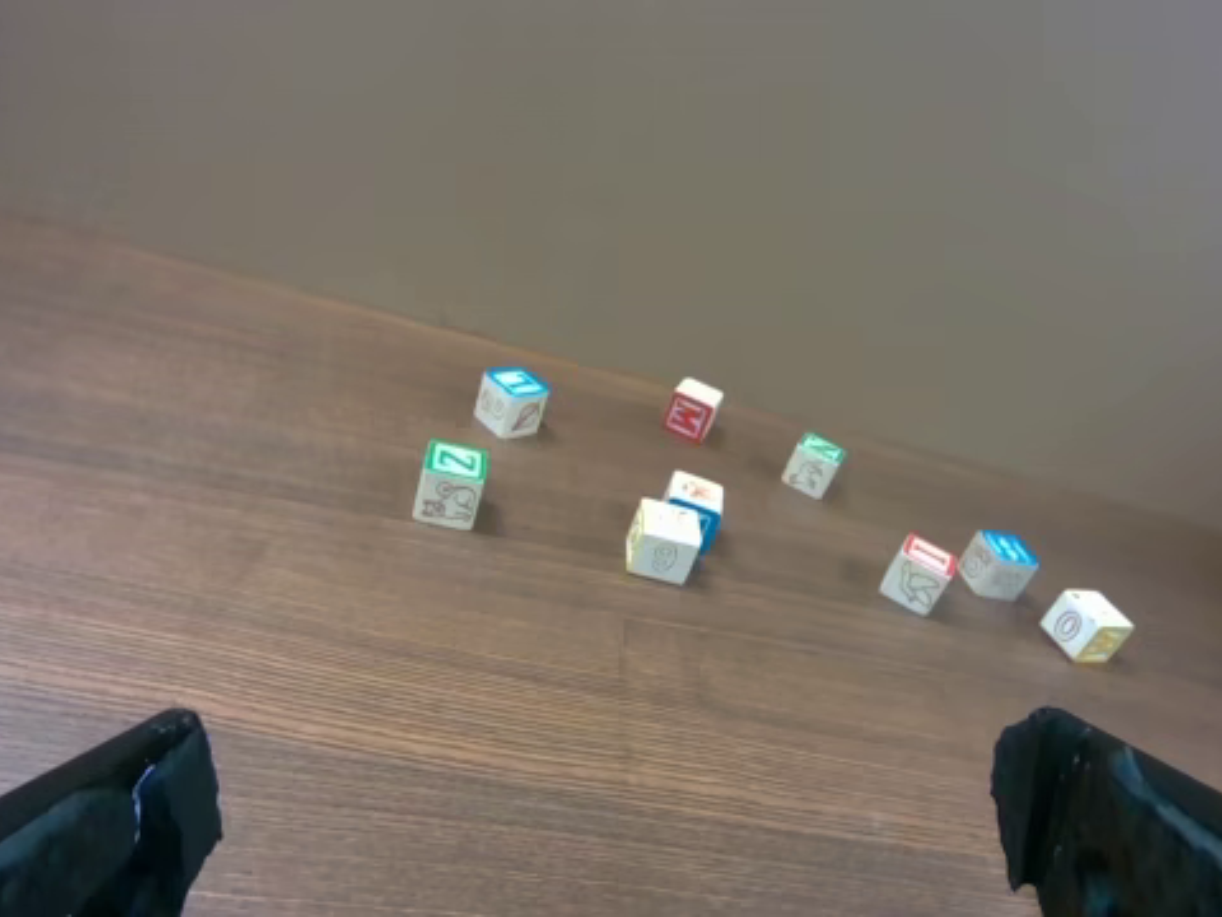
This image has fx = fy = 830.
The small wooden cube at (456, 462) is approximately 3.0 cm in width.
